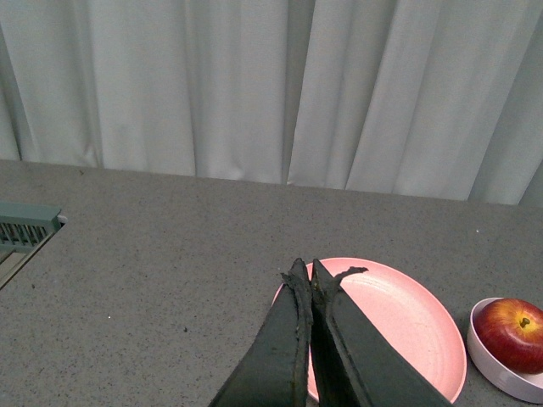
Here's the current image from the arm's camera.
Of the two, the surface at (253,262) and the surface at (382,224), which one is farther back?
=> The surface at (382,224)
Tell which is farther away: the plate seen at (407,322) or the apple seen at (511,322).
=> The plate
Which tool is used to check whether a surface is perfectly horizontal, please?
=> A spirit level.
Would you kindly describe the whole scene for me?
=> A dark grey speckled tabletop fills most of the view, with a pale grey curtain hanging behind it. Dark gripper fingers extend from the bottom edge in front of a round pink plate, and a small pale bowl holding a red and yellow apple sits at the right. At the left edge there is part of a grey-green slatted object.
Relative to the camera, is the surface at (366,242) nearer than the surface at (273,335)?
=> No
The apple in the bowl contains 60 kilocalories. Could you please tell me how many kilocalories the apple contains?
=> The apple contains 60 kilocalories.
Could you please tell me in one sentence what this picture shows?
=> A gripper reaches over a dark grey speckled surface towards a pink plate, with a red apple in a small pale bowl to the right.
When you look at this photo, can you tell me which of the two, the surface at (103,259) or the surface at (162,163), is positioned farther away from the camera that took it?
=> The surface at (162,163)
